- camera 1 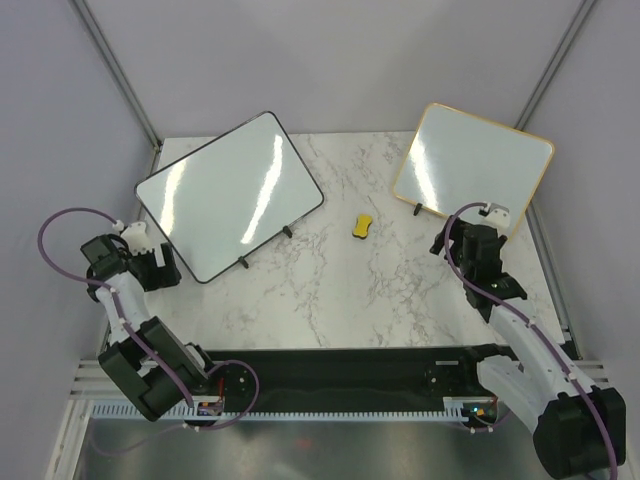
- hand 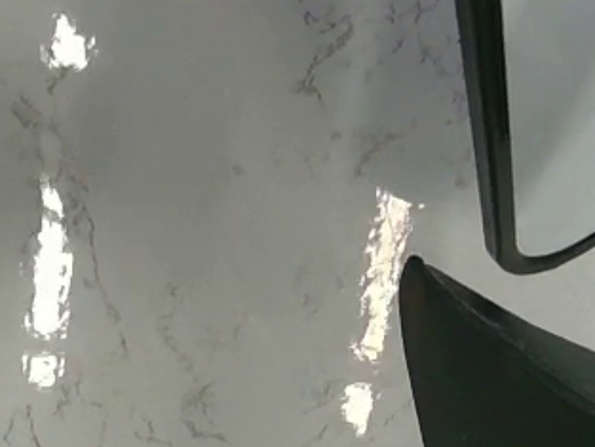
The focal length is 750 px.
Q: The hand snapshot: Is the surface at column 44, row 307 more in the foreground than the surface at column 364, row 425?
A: Yes.
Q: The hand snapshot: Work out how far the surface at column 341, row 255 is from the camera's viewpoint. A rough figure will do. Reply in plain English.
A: 0.23 m from the camera.
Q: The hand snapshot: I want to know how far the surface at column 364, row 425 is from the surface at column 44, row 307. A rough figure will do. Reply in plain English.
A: Approximately 0.11 m.
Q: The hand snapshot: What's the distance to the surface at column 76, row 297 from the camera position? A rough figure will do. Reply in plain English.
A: The surface at column 76, row 297 sits about 0.21 m away.
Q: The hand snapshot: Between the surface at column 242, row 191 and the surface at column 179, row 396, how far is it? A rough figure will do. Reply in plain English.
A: 0.07 m
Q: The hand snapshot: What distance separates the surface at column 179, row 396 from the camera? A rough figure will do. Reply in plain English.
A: About 0.23 m from the camera.
